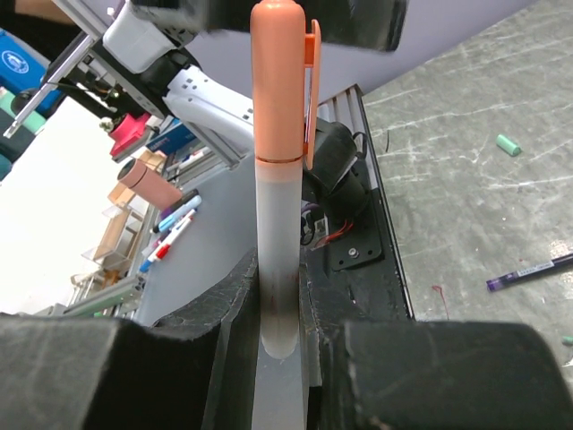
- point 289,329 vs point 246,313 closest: point 246,313
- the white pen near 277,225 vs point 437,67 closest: the white pen near 277,225
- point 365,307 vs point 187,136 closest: point 365,307
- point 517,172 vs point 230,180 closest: point 517,172
